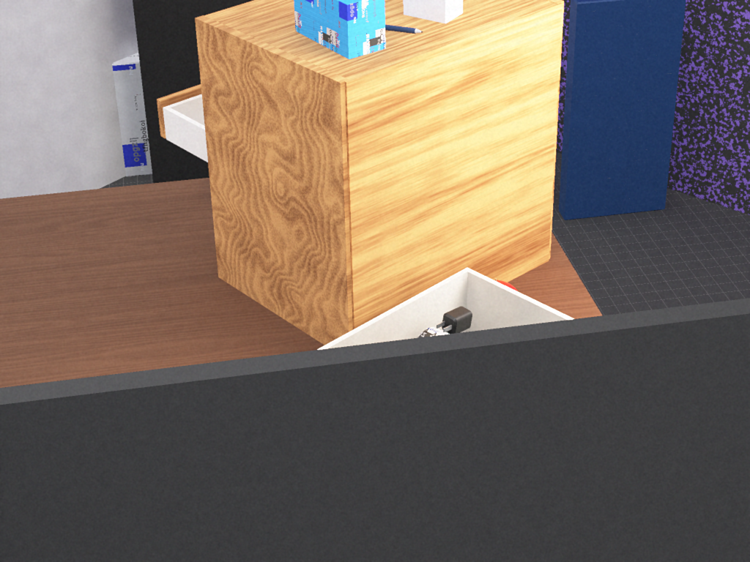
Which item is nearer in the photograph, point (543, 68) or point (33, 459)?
point (33, 459)

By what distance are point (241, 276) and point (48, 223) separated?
16.40 inches

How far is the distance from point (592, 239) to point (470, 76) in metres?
2.295

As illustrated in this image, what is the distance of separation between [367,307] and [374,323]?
0.110 metres

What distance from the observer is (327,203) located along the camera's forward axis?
189.1 centimetres

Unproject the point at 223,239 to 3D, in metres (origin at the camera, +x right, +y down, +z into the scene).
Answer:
(-0.231, -0.063, 2.140)

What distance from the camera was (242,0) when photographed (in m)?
4.145

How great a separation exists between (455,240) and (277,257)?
10.27 inches

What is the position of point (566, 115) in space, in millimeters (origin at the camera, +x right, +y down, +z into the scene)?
(563, -485, 4112)

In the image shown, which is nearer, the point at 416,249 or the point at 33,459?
the point at 33,459

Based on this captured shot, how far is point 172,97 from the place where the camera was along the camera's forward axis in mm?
2189

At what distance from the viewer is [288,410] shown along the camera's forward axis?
0.987 m

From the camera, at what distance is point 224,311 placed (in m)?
2.111

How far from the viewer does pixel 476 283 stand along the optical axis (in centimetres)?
196.1

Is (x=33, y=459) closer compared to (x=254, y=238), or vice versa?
(x=33, y=459)

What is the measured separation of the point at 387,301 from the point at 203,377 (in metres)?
1.037

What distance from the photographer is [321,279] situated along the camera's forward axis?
1970mm

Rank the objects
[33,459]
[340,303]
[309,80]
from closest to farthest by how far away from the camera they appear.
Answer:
[33,459] < [309,80] < [340,303]

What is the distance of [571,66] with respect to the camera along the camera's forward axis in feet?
13.156

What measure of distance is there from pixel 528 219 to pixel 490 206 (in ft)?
0.331

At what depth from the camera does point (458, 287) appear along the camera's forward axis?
196.5cm

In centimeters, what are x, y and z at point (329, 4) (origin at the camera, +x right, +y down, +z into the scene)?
(-6.0, -36.2, 182.9)

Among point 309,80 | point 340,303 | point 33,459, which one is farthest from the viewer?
point 340,303
